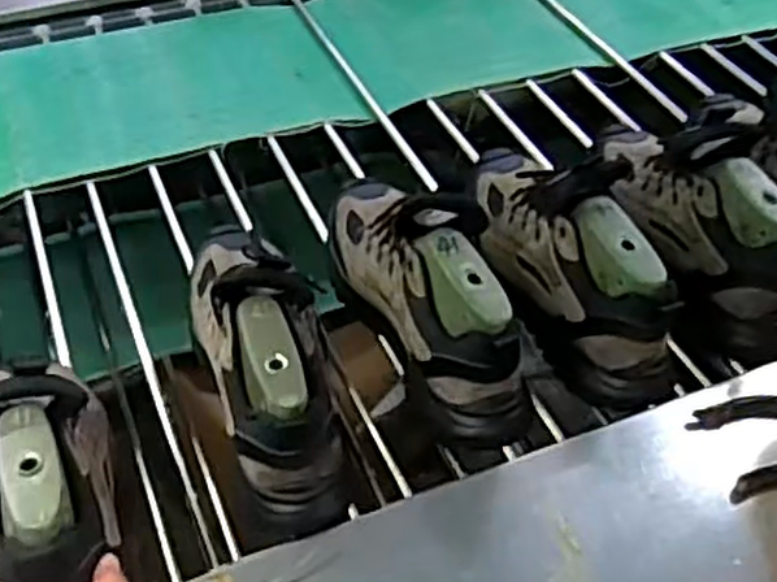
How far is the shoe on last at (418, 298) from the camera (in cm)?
81.4
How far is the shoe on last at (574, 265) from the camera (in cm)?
85.7
